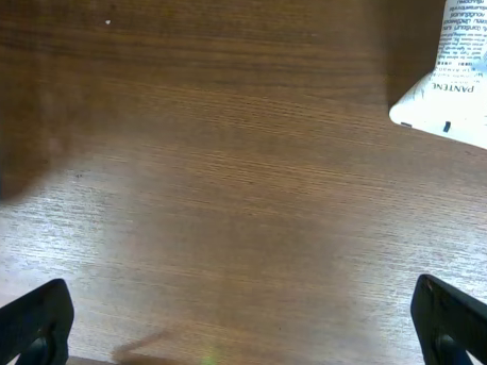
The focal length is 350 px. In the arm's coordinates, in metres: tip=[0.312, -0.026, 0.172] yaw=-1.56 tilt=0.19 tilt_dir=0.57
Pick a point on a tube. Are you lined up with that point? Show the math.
Tube: at (457, 105)
Where the gripper would land: (266, 149)
Offset right in the picture: about 0.114 m
Offset up in the picture: about 0.041 m
Picture right, in the arm's axes = (cos(yaw), sin(yaw)) = (cos(-1.56), sin(-1.56)) = (0.011, -1.000)
Picture up, in the arm's axes = (-sin(yaw), cos(yaw)) = (1.000, 0.011)
Move = offset right * picture right + offset up * picture up = 0.114 * (0.011, -1.000) + 0.041 * (1.000, 0.011) = (0.042, -0.114) m
Goal = tip + move = (0.312, -0.026) + (0.042, -0.114) = (0.354, -0.140) m
Length of the move = sqrt(0.042^2 + (-0.114)^2) = 0.121 m
Lined up (within 0.02 m)? 0.121 >= 0.02, so no
